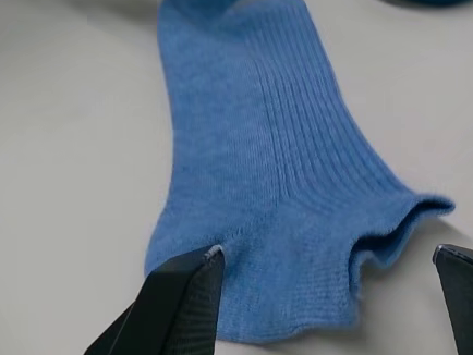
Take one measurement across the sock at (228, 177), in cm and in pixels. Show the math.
Real size ≈ 9.7 cm
Edge pixels: (154, 232), (339, 96)
Size in the image = √((339 - 154)² + (232 - 96)²) = 230 px
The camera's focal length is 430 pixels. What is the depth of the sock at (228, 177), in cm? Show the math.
Depth = focal length · real size / size in the image = 430 · 9.7 / 230 = 18.1 cm
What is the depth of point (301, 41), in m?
0.212
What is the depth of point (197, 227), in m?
0.161
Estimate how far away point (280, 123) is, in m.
0.184
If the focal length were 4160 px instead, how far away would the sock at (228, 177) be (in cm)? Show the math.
Depth = focal length · real size / size in the image = 4160 · 9.7 / 230 = 175.4 cm
